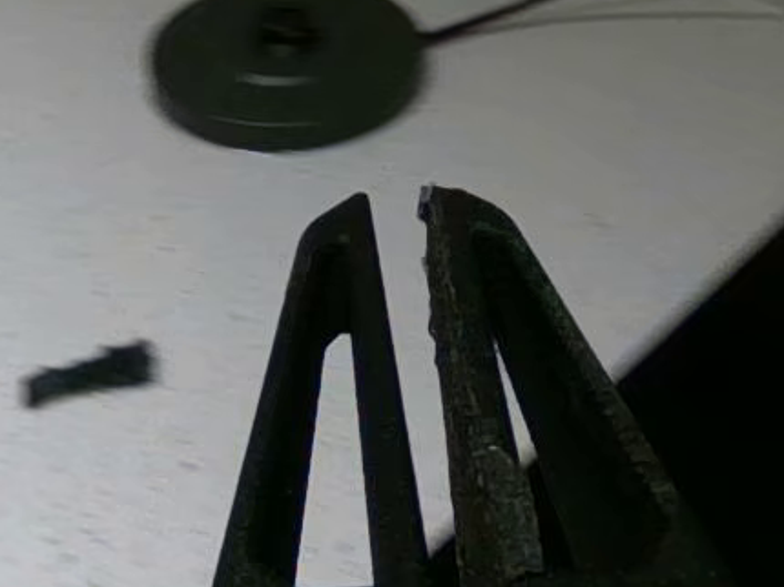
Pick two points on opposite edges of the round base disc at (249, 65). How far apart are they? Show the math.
Actual size ≈ 13.6 cm
Edges: (152, 65), (422, 65)
Apparent size = 422 - 152 = 270 px
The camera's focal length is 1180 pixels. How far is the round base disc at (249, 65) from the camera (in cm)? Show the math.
Distance from the camera = focal length × actual size / apparent size = 1180 × 13.6 / 270 = 59.4 cm
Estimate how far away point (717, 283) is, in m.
0.474
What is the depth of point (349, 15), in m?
0.610
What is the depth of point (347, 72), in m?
0.579
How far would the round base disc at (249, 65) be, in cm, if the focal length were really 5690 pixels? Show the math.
Distance from the camera = focal length × actual size / apparent size = 5690 × 13.6 / 270 = 286.6 cm
